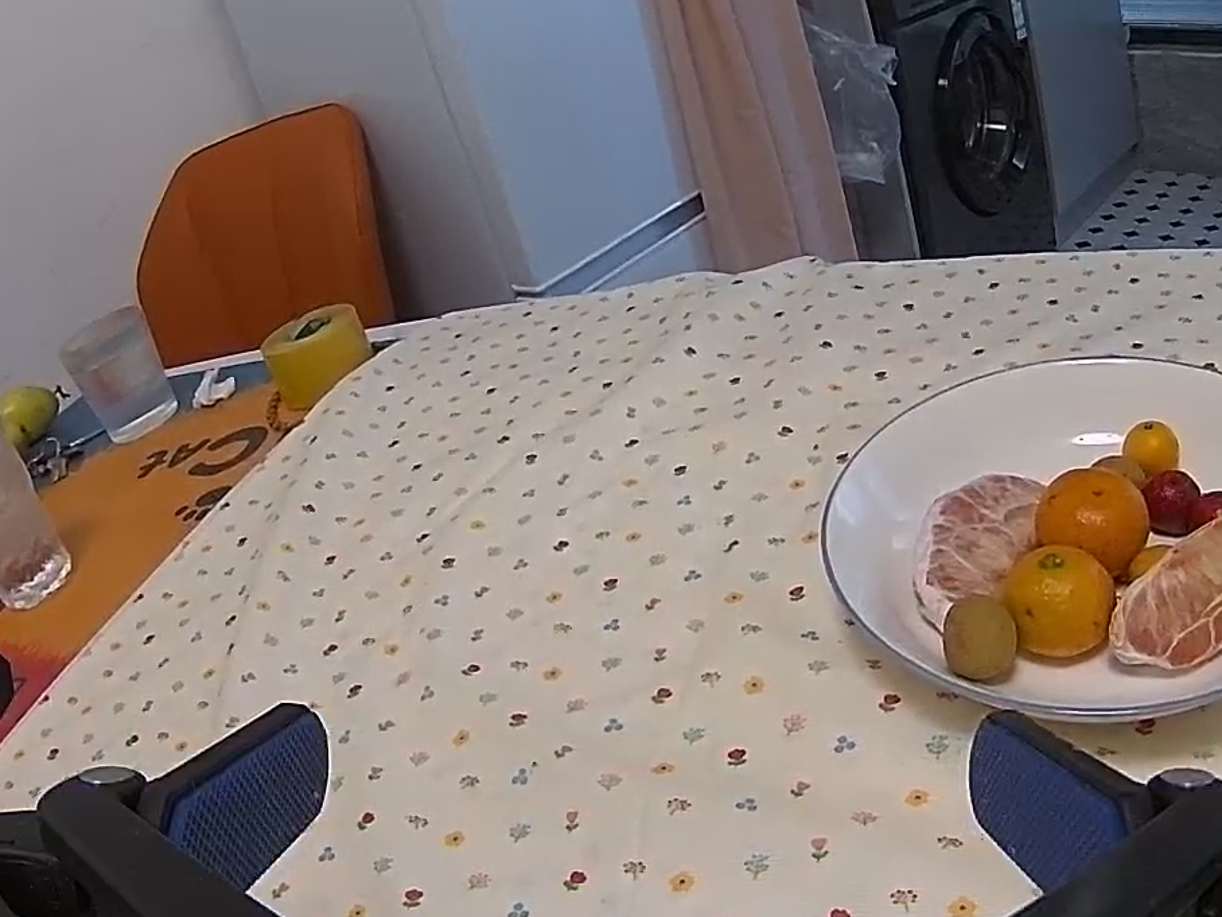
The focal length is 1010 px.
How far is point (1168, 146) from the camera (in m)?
2.48
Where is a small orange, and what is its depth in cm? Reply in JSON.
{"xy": [1059, 597], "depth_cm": 30.7}
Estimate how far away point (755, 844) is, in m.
0.30
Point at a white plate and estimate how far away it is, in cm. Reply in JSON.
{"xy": [1036, 420], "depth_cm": 40.9}
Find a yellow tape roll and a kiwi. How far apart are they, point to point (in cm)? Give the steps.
Yellow tape roll: at (312, 354), depth: about 70.8 cm
Kiwi: at (977, 628), depth: about 30.8 cm
Difference in the image plane: about 37.7 cm
Depth difference = 70.8 - 30.8 = 40.0 cm
Straight-line distance = sqrt(difference in the image plane^2 + depth difference^2) = sqrt(37.7^2 + 40.0^2) = 55.0 cm
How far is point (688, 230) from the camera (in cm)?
140.1
